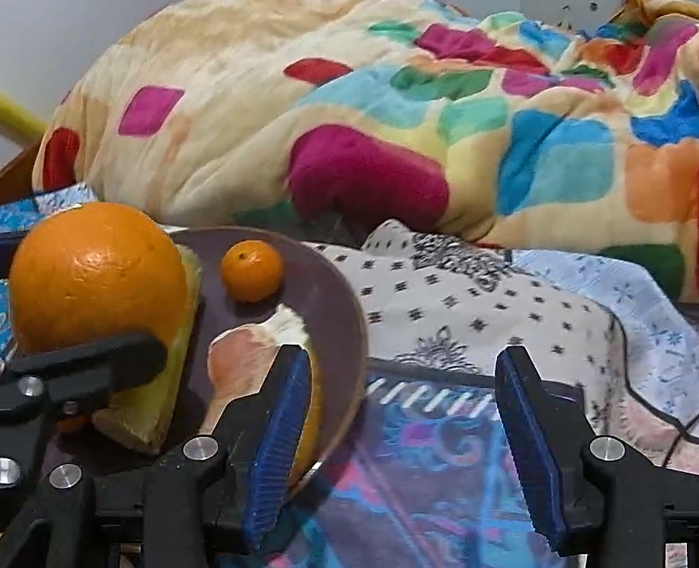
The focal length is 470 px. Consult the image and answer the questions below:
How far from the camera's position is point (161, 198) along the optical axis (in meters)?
0.493

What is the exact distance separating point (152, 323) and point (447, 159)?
35.9cm

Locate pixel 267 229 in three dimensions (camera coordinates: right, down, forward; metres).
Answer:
(-0.082, -0.054, 0.467)

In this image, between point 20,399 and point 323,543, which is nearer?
point 20,399

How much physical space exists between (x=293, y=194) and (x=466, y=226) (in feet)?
0.537

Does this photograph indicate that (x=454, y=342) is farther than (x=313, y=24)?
No

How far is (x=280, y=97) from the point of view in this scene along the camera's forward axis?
1.705 feet

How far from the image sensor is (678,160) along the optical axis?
37.8 cm

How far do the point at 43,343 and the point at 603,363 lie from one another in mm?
255

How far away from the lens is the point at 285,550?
0.160m

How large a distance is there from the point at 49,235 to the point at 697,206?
484 millimetres

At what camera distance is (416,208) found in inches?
15.92

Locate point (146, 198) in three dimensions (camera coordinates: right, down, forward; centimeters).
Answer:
(-23.4, -9.3, 50.0)

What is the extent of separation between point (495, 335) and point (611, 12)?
1.501 m

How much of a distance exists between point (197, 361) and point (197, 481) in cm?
15.7

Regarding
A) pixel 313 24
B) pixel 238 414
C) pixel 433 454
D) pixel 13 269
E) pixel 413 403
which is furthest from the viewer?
pixel 313 24

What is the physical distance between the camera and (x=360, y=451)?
7.49 inches

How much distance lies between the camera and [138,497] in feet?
0.237

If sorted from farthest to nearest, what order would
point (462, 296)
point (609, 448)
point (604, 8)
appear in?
point (604, 8) → point (462, 296) → point (609, 448)

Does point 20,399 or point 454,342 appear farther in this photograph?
point 454,342

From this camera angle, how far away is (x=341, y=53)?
63.4cm

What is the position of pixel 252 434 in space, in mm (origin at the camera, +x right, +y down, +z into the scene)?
(-19, 29, 87)

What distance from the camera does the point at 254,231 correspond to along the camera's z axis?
0.275 metres
